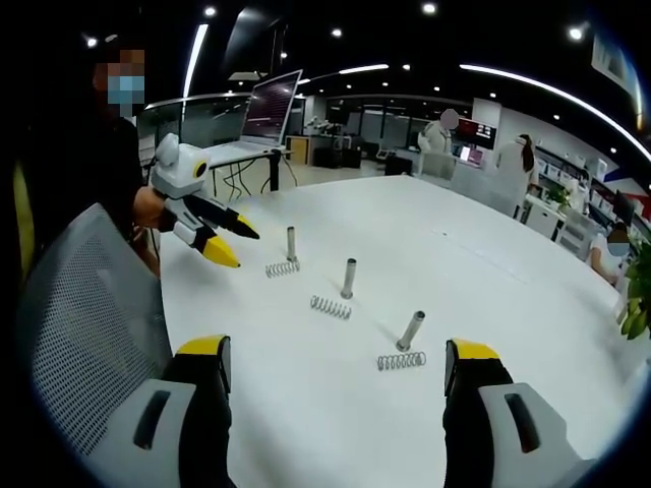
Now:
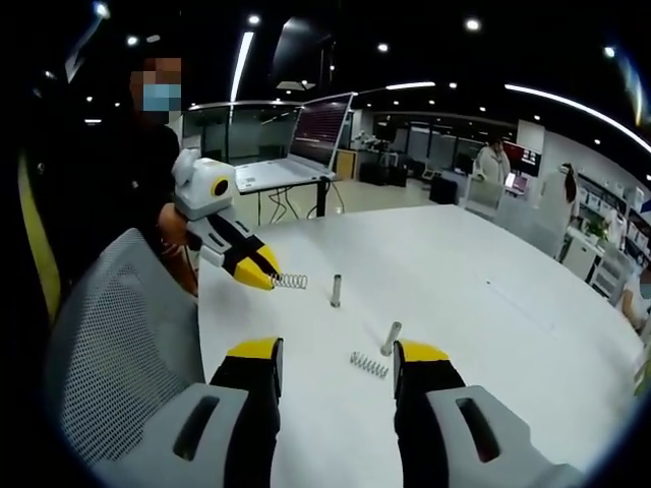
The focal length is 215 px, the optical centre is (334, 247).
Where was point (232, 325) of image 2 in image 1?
[195, 292]
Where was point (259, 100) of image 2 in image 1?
[212, 93]
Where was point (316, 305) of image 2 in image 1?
[275, 264]
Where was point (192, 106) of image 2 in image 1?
[146, 105]
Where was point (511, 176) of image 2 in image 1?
[465, 150]
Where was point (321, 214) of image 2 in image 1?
[275, 188]
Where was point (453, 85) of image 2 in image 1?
[407, 67]
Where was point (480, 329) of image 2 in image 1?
[444, 275]
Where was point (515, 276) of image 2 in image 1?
[474, 231]
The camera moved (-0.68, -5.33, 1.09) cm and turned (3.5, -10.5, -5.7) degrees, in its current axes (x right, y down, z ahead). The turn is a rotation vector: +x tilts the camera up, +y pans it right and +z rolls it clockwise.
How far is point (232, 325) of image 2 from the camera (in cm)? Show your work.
Same point in image 1: (195, 292)
Lens distortion: too large to triangulate
Estimated depth ≈ 28.3 cm
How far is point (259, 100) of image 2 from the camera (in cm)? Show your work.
Same point in image 1: (212, 93)
Lens distortion: too large to triangulate
Estimated depth ≈ 476.0 cm
